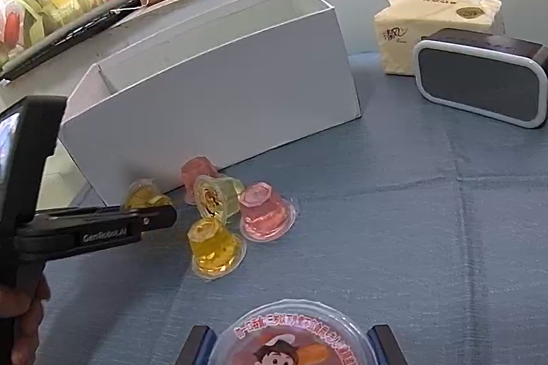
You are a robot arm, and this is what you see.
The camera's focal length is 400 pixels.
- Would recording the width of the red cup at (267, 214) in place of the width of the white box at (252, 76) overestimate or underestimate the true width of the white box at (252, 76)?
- Underestimate.
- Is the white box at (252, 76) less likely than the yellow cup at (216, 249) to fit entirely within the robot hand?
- Yes.
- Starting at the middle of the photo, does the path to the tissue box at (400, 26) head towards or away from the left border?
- Away from.
